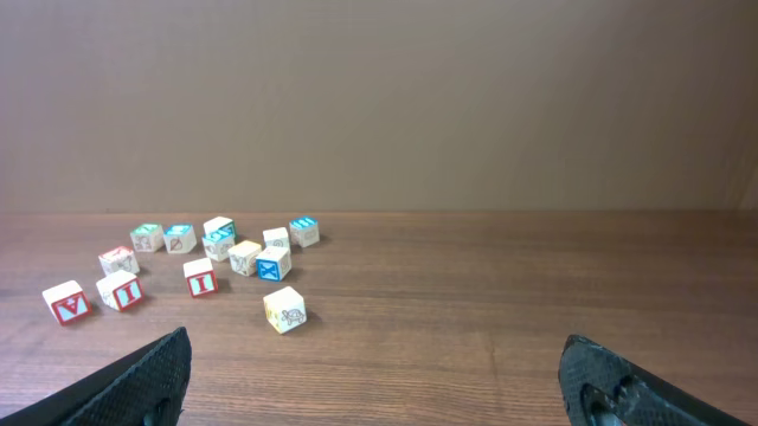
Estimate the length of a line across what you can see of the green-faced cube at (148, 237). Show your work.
Real size ≈ 3.8 cm
Edge pixels: (132, 237), (161, 237)
Size in the image = 161 − 132 = 29 px
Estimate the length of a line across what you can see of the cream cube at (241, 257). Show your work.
Real size ≈ 4.1 cm
Edge pixels: (238, 272), (247, 240)
Size in the image = √((247 − 238)² + (272 − 240)²) = 33 px
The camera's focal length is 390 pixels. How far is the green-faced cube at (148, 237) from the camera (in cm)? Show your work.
Distance = focal length × real size ÷ size in the image = 390 × 3.8 ÷ 29 = 51.1 cm
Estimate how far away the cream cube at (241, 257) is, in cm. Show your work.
Distance = focal length × real size ÷ size in the image = 390 × 4.1 ÷ 33 = 48.5 cm
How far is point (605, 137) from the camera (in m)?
0.578
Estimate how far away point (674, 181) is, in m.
0.600
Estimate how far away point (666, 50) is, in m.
0.526
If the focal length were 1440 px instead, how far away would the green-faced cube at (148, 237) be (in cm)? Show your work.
Distance = focal length × real size ÷ size in the image = 1440 × 3.8 ÷ 29 = 188.7 cm
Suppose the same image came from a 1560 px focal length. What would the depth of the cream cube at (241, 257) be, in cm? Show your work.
Distance = focal length × real size ÷ size in the image = 1560 × 4.1 ÷ 33 = 193.8 cm
